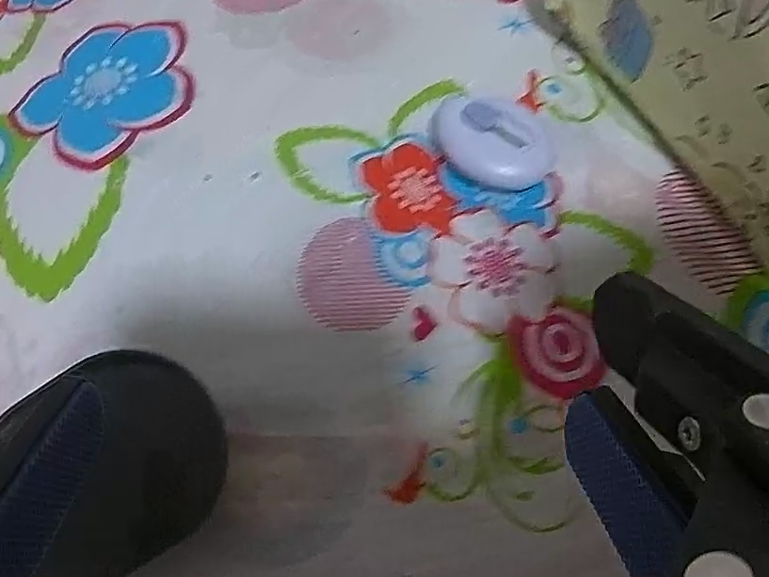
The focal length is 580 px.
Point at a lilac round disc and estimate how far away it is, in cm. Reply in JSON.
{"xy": [488, 145], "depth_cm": 18.7}
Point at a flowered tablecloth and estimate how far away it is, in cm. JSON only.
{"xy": [231, 88], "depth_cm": 22.6}
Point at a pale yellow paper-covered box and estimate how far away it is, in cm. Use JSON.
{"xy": [747, 12], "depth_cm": 13.2}
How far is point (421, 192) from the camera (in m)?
0.190
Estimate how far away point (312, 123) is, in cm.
21.1
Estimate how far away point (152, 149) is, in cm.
20.9
